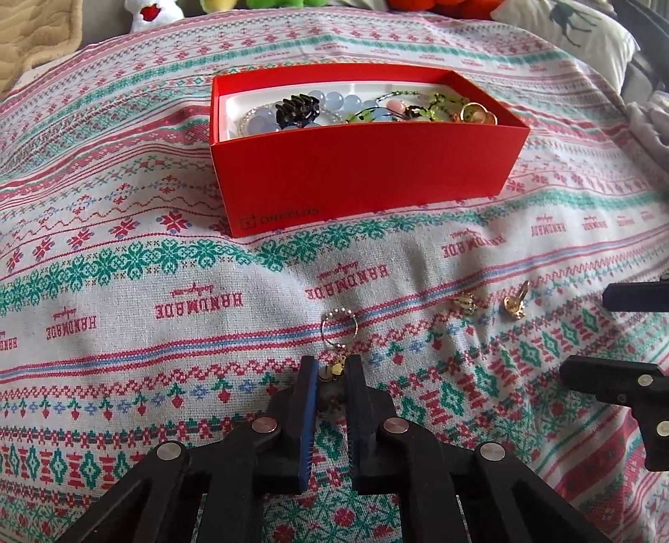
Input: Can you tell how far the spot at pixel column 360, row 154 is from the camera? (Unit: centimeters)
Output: About 13.5 cm.
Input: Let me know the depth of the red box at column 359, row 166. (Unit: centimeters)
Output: About 14.1 cm.
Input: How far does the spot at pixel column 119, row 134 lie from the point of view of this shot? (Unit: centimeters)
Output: About 19.3 cm.
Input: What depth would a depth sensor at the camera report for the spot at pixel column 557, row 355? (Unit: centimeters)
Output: About 12.4 cm.
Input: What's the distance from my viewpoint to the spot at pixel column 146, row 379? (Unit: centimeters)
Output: About 10.6 cm.
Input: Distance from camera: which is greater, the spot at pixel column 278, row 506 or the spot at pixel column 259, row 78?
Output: The spot at pixel column 259, row 78.
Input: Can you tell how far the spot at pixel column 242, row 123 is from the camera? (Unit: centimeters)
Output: About 15.1 cm.
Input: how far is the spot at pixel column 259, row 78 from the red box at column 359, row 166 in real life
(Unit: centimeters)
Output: About 10.1 cm.
